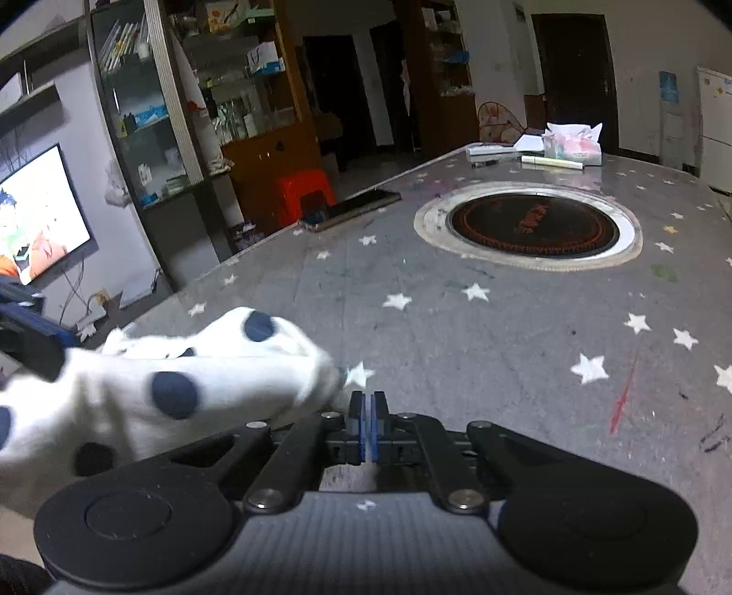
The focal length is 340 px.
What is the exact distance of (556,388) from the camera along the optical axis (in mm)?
182

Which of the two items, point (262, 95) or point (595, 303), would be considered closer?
point (595, 303)

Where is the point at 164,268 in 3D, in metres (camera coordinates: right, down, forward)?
(-1.001, -0.241, 1.475)

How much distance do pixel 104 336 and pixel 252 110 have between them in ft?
5.83

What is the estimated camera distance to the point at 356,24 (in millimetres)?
3523

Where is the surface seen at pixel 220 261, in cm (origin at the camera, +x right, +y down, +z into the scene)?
(-88.0, -33.5, 191.2)

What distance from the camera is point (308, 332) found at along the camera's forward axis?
0.28 meters

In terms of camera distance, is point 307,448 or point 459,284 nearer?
point 307,448

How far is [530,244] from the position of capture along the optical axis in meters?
0.34

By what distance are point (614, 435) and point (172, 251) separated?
6.552 feet

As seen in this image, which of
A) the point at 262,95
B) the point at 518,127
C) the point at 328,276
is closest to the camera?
the point at 328,276

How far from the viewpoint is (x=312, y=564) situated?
4.0 cm

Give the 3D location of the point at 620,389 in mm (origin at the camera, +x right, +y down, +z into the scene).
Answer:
(160, 45, 165)

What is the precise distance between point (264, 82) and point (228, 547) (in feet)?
8.90

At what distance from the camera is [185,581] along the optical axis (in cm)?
3.1

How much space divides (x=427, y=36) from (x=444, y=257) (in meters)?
3.85

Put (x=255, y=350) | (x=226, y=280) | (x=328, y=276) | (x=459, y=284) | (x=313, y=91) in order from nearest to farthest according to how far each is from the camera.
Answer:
1. (x=255, y=350)
2. (x=459, y=284)
3. (x=328, y=276)
4. (x=226, y=280)
5. (x=313, y=91)

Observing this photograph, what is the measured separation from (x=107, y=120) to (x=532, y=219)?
1695 mm

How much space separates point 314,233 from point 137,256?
5.463 feet

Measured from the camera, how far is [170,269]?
166.4cm

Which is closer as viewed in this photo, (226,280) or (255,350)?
(255,350)

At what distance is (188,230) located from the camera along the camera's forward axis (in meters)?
1.71

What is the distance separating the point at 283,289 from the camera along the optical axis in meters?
0.36
